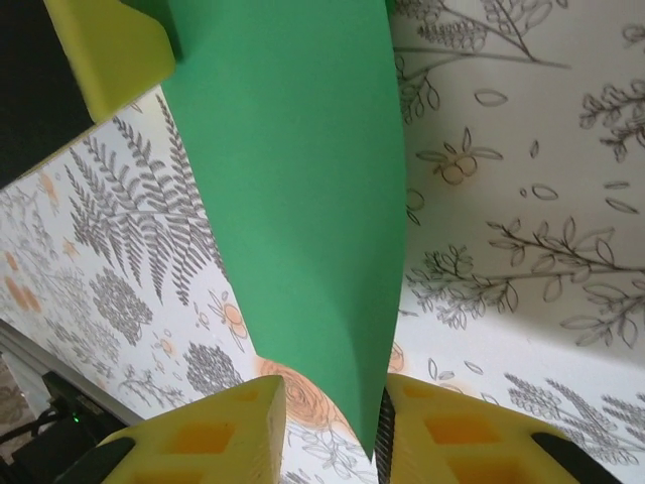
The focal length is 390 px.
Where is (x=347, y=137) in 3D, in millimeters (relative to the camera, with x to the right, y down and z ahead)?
(6, -28, 105)

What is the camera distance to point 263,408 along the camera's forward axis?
0.236 ft

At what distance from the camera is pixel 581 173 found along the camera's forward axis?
0.263 ft

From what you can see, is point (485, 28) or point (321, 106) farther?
point (321, 106)

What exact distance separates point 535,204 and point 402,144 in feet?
0.108

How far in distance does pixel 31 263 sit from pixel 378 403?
343 millimetres

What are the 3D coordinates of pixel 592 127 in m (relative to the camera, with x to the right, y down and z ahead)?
(0.052, -0.022, 0.076)

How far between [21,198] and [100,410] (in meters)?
0.219

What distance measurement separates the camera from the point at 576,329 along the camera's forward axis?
0.093 metres

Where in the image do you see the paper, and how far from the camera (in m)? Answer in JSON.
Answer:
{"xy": [293, 171], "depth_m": 0.120}

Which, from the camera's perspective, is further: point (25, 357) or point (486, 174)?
point (25, 357)

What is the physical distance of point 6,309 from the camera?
43.9cm

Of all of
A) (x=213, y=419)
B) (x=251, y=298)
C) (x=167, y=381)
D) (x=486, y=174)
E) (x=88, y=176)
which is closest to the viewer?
(x=213, y=419)

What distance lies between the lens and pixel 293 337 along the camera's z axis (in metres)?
0.152

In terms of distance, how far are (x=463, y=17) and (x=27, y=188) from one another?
286mm

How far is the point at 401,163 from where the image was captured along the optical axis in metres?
0.098

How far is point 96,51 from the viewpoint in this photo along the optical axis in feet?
0.323

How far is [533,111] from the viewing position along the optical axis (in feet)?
0.264
